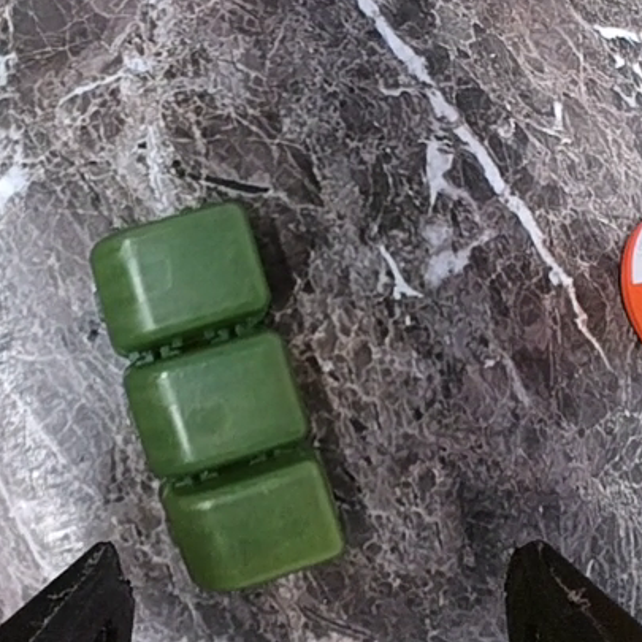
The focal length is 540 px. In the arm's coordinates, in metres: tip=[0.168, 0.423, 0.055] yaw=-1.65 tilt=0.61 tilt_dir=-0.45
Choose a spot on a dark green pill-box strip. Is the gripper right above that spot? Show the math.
Dark green pill-box strip: pixel (214, 397)
Spot straight below the gripper: (300, 547)
Offset right in the picture ≈ -0.018 m
Offset up in the picture ≈ 0.034 m
Picture right, in the arm's axes = (cos(yaw), sin(yaw)) = (cos(-1.65), sin(-1.65)) = (-0.079, -0.997)
Picture up, in the arm's axes = (-sin(yaw), cos(yaw)) = (0.997, -0.079)
Move = offset right * picture right + offset up * picture up = -0.018 * (-0.079, -0.997) + 0.034 * (0.997, -0.079) = (0.035, 0.015) m
Target = tip + move = (0.168, 0.423) + (0.035, 0.015) = (0.203, 0.438) m
Distance to move = sqrt(0.035^2 + 0.015^2) = 0.038 m
Lined up (within 0.02 m)? 0.038 >= 0.02, so no
